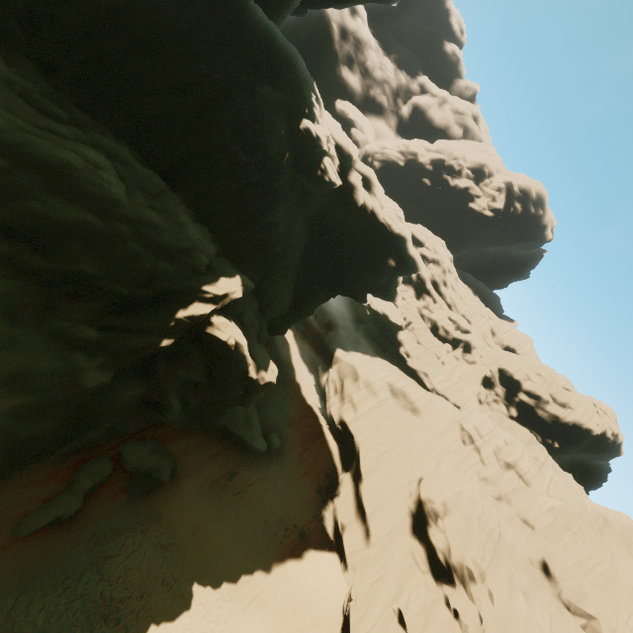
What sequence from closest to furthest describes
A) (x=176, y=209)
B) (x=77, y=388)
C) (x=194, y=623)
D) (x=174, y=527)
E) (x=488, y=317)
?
(x=77, y=388) → (x=176, y=209) → (x=194, y=623) → (x=174, y=527) → (x=488, y=317)

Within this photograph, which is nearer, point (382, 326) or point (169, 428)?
point (169, 428)

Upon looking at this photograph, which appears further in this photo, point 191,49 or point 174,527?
point 174,527

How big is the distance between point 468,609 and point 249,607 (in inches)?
531

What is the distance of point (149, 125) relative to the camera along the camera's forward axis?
15.6 meters

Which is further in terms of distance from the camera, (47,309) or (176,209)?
(176,209)

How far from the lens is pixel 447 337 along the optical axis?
46281 mm

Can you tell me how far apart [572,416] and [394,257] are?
3544cm

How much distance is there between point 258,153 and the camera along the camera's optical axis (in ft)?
55.5

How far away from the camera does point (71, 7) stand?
1281cm

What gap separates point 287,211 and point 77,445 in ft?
54.3

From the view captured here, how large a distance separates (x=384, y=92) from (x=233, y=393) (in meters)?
86.5

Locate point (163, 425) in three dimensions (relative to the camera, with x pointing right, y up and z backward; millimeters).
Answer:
(-9400, -6723, -19469)

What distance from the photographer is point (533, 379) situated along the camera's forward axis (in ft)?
143

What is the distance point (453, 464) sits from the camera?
95.9 feet

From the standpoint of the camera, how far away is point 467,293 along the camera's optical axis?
190 ft

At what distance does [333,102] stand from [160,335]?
75.2 meters

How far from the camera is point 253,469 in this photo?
80.3 ft

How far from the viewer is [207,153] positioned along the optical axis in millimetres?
17109

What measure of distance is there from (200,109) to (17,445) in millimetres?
16367

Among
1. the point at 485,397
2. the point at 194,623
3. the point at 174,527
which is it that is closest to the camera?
the point at 194,623

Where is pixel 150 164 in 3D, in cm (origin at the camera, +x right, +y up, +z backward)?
(-879, 806, -1680)

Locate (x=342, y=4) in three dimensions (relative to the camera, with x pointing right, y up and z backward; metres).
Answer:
(3.43, 40.85, -41.44)
